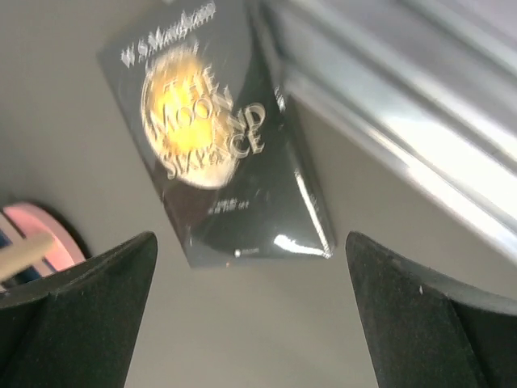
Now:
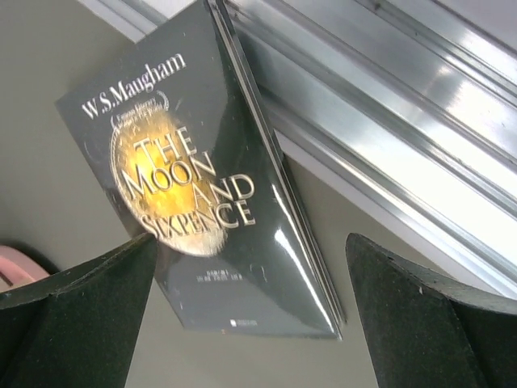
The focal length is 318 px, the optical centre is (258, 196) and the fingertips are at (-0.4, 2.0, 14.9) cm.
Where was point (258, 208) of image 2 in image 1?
[266, 135]
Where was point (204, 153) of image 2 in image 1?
[225, 88]
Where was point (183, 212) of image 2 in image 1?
[202, 146]
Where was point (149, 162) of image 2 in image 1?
[176, 101]
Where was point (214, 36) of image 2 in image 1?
out of view
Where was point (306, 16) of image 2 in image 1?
out of view
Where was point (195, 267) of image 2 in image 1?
[207, 199]
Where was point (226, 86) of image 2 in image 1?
[248, 27]
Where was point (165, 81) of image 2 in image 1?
[197, 26]
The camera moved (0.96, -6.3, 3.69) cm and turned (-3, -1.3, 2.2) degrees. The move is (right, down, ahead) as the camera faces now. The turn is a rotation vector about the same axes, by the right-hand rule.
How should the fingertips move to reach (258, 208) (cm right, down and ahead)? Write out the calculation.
Match in image 1: (266, 135)
Lens distortion: small
Corrected for the turn = (266, 135) rotated by (3, 1.3, -2.2) degrees = (271, 117)
Parallax in y = 117 − 208 = -91 px
Pixels from centre = 117 − 196 = -79 px
Depth = (focal length × move down − pixels from centre × move ahead) / parallax = (318 × (-6.3) − (-79) × 3.69) / (-91) = (-2003.4 − (-291.51)) / (-91) = -1711.89 / (-91) = 18.8 cm
Right of the camera = (x − centre x) × depth / focal length = (258 − 258) × 18.8 / 318 = 0.0 cm
Down from the camera = (y − centre y) × depth / focal length = (208 − 196) × 18.8 / 318 = 0.7 cm
Offset = (right, down, depth) − fingertips = (0.0, 0.7, 18.8) − (-0.4, 2.0, 14.9) = (0.4, -1.3, 3.9) cm
Would the fingertips close on that exact spot? no
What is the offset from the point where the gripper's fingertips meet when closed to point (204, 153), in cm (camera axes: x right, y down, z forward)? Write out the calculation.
Match in image 1: (225, 88)
Lens distortion: small
Corrected for the turn = (225, 88) rotated by (3, 1.3, -2.2) degrees = (227, 71)
Parallax in y = 71 − 153 = -82 px
Pixels from centre = 71 − 196 = -125 px
Depth = (focal length × move down − pixels from centre × move ahead) / parallax = (318 × (-6.3) − (-125) × 3.69) / (-82) = (-2003.4 − (-461.25)) / (-82) = -1542.15 / (-82) = 18.8 cm
Right of the camera = (x − centre x) × depth / focal length = (204 − 258) × 18.8 / 318 = -3.2 cm
Down from the camera = (y − centre y) × depth / focal length = (153 − 196) × 18.8 / 318 = -2.5 cm
Offset = (right, down, depth) − fingertips = (-3.2, -2.5, 18.8) − (-0.4, 2.0, 14.9) = (-2.8, -4.5, 3.9) cm
Would the fingertips close on that exact spot? no
